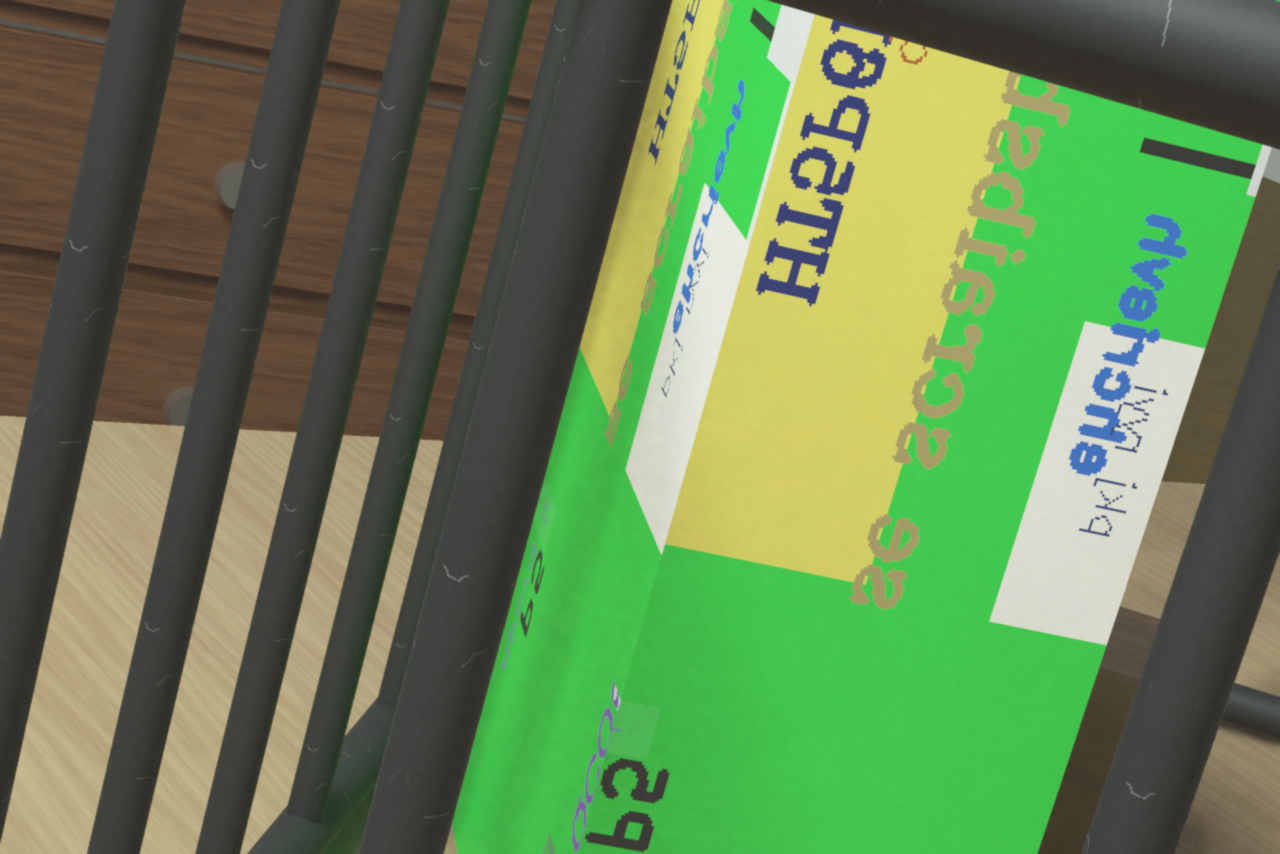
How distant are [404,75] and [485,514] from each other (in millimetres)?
158

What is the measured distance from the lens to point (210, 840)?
1.195ft

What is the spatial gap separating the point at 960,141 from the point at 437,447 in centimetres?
31.8

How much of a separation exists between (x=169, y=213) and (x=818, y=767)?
1.270 m

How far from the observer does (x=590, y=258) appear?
0.182 metres

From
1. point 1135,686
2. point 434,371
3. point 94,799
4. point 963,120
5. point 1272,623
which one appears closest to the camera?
point 963,120

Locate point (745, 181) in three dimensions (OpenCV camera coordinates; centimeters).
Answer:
(1.3, -3.0, 34.7)

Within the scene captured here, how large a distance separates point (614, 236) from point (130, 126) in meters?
0.186

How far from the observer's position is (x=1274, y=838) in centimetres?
54.4

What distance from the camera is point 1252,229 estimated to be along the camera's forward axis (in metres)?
5.636

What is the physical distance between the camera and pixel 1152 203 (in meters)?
0.344

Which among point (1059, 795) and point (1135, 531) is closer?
point (1135, 531)

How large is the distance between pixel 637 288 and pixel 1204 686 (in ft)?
0.728

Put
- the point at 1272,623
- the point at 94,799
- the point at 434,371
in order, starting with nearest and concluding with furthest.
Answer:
the point at 434,371 → the point at 94,799 → the point at 1272,623

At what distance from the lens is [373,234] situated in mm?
342

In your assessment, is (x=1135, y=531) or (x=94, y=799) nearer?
(x=1135, y=531)

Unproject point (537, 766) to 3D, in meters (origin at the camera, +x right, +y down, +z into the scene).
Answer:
(-0.014, 0.048, 0.395)

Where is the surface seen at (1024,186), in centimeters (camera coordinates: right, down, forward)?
(4.7, -2.9, 34.1)

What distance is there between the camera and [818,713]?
0.359 meters

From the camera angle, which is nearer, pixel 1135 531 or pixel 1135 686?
pixel 1135 531

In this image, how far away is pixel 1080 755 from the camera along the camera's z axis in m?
0.473

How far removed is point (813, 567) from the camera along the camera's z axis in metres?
0.352

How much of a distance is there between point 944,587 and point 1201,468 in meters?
3.317
